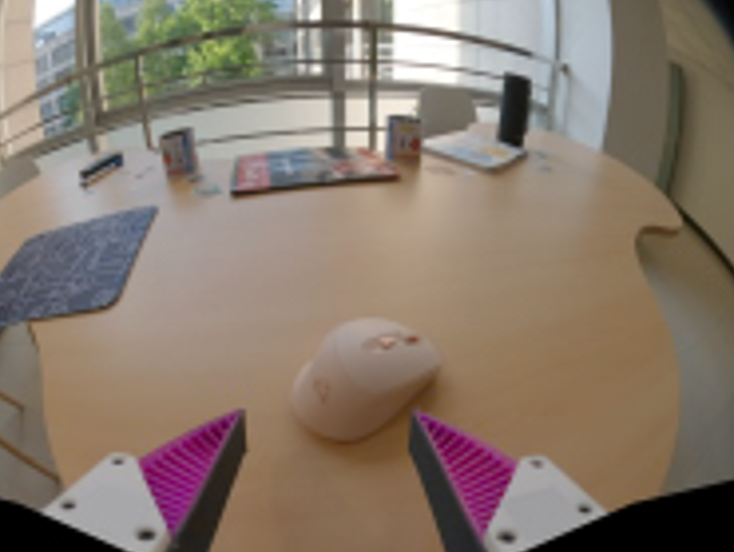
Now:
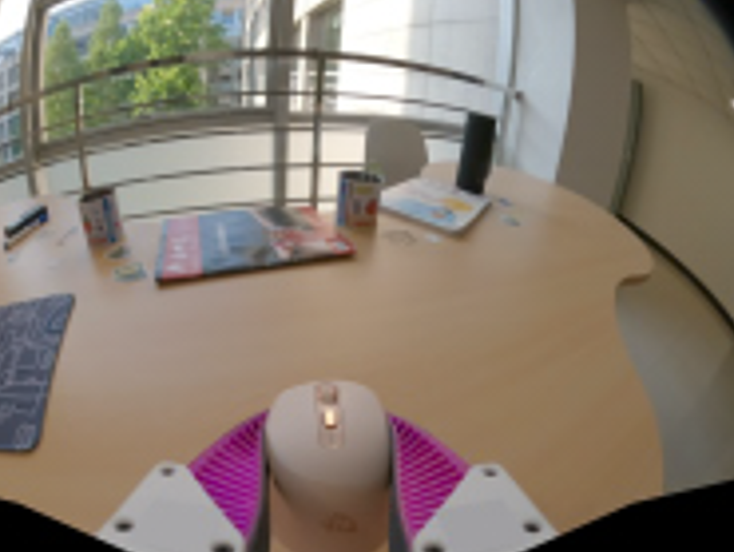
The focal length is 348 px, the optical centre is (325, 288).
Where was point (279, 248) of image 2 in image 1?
[336, 172]
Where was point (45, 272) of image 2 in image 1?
[126, 196]
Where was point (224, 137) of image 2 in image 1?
[283, 102]
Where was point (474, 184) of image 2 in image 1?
[514, 138]
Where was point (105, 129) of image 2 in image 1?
[162, 98]
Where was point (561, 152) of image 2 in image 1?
[606, 125]
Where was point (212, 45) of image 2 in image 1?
[264, 20]
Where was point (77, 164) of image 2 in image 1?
[140, 128]
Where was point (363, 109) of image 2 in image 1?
[417, 77]
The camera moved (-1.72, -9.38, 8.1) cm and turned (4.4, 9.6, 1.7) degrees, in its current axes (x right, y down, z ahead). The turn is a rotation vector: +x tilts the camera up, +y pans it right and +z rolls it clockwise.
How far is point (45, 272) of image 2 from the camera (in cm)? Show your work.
In image 1: (126, 196)
Lens distortion: too large to triangulate
Depth by eye ≈ 42.1 cm
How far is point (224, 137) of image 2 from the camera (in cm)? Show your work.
In image 1: (283, 102)
Lens distortion: too large to triangulate
Depth by eye ≈ 168.9 cm
